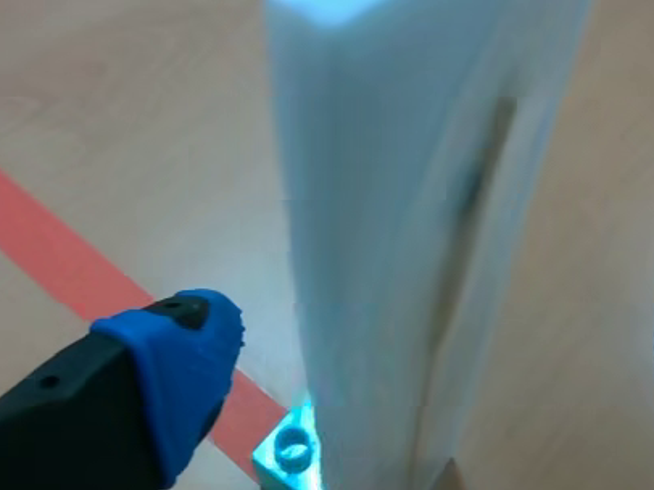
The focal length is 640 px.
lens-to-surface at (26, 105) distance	25.6 cm.
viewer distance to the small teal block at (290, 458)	14.9 cm.
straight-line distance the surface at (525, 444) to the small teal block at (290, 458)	6.6 cm.
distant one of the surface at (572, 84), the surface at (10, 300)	The surface at (572, 84).
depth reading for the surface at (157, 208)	22.3 cm.
